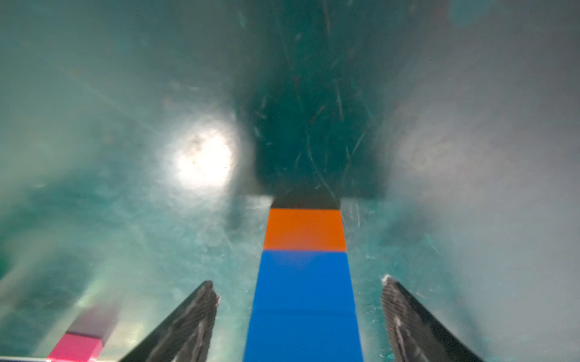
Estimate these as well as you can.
Lining up with the orange square brick — what's the left/right and up/down move for the gripper?
(A) right: 0.6 cm, then down: 3.6 cm (B) right: 0.6 cm, then up: 3.6 cm
Answer: B
